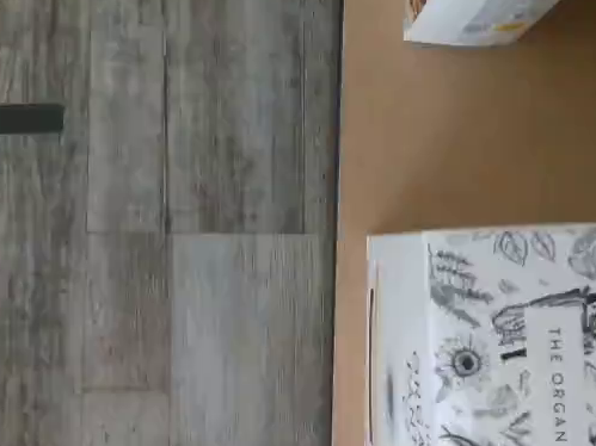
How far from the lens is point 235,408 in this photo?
1.467 feet

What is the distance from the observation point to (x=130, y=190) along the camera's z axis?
0.454m

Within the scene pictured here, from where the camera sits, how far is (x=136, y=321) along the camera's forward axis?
450mm

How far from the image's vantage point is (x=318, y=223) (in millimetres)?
453

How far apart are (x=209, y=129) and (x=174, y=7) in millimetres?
82

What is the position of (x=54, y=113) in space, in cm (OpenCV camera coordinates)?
(-15.4, -6.9, 45.7)

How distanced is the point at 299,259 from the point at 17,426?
202 mm

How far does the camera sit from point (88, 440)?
0.447 m

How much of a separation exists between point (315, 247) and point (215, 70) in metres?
0.130

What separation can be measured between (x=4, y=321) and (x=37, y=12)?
0.645ft

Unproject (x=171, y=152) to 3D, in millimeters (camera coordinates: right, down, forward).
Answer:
(-80, -45, 456)

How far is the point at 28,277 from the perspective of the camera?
0.452m

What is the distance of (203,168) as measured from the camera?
0.455m

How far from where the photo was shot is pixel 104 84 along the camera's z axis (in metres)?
0.458

